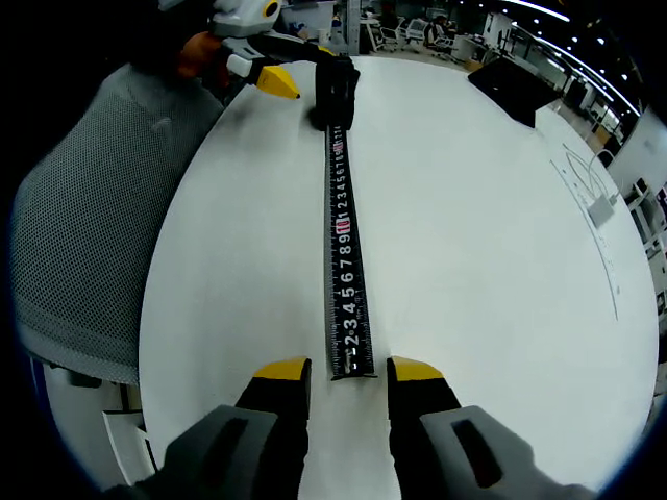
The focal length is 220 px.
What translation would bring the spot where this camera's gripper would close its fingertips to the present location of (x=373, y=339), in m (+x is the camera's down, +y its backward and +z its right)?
(-0.008, -0.009, 0.016)

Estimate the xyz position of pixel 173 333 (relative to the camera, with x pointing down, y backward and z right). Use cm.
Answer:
(6.3, -13.3, -13.8)

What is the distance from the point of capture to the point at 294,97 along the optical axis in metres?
0.17

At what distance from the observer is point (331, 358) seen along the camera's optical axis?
0.13 meters

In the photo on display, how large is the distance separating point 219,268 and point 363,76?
42.8 cm

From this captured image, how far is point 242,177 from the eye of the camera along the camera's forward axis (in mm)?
202

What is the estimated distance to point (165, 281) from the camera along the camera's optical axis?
153 millimetres

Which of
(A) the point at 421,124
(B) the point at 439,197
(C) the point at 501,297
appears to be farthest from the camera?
(A) the point at 421,124

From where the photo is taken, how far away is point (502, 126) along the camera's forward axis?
267mm

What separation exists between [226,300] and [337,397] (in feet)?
0.34

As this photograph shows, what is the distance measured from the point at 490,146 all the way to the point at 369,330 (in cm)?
29.4

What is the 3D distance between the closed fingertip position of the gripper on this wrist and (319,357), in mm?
19

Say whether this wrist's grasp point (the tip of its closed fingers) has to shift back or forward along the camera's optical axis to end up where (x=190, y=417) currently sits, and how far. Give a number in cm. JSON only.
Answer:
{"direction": "back", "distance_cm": 2.1}

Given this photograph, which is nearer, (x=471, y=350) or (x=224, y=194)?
(x=471, y=350)

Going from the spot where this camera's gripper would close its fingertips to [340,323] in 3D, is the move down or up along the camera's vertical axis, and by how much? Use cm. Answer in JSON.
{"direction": "up", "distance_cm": 2.2}

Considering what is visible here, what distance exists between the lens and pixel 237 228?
174 mm

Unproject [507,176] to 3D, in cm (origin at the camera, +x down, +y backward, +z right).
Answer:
(-9.8, -20.4, 20.2)

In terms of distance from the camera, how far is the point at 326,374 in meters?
0.12

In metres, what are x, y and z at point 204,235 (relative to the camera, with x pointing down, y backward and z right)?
(-0.018, -0.172, -0.125)

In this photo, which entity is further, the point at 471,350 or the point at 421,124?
the point at 421,124

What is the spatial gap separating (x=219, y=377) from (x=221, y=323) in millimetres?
41

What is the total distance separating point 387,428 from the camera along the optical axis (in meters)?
0.11

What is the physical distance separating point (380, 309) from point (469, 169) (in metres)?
0.19

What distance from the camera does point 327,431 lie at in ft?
0.35

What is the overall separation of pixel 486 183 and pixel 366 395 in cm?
23.2

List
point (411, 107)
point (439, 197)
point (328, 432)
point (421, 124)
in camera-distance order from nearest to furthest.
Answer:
point (328, 432), point (439, 197), point (421, 124), point (411, 107)

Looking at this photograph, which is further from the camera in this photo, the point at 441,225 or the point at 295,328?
the point at 441,225
